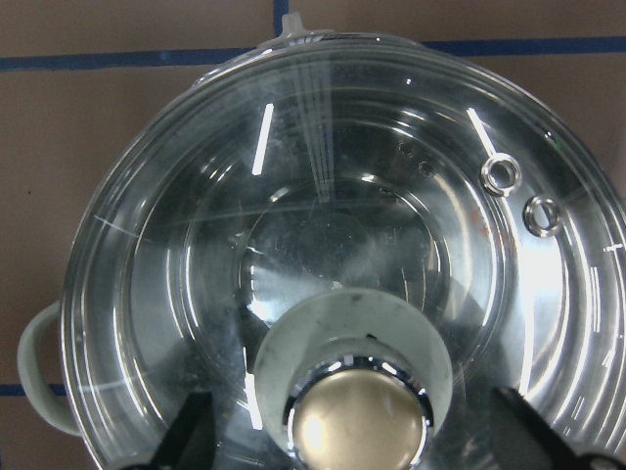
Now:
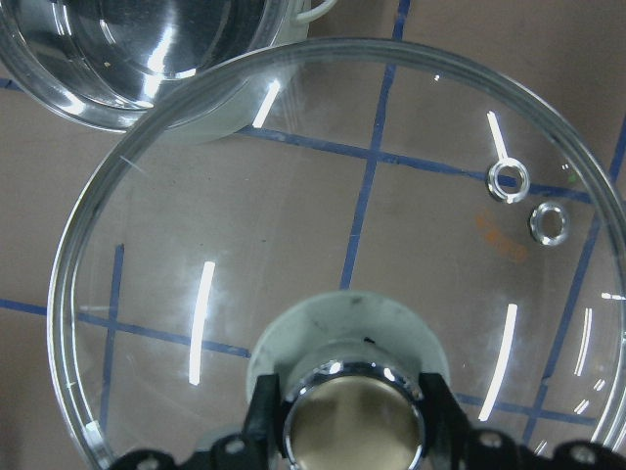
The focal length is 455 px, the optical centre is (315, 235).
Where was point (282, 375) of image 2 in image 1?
moved
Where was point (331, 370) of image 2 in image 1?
moved
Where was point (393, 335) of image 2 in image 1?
moved
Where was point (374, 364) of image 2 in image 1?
moved
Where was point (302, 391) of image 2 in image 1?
moved
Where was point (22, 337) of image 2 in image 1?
out of view
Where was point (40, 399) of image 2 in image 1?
out of view
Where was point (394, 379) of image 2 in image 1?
moved
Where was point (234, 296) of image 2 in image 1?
out of view
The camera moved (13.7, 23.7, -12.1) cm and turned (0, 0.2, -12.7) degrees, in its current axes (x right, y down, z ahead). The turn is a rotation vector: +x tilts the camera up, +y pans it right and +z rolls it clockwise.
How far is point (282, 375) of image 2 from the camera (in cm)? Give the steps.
Match in image 1: it moved, so can't triangulate
Depth by eye ≈ 15.1 cm
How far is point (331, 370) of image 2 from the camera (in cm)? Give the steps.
Match in image 1: it moved, so can't triangulate
Depth by eye ≈ 13.2 cm
